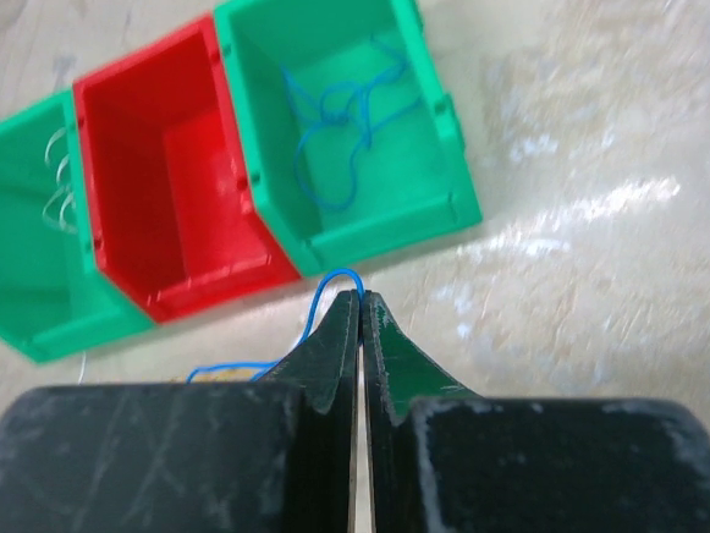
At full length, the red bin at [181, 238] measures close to 17.9 cm.
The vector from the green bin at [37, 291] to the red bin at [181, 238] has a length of 12.7 cm.
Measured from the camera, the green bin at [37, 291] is 38.5 cm away.
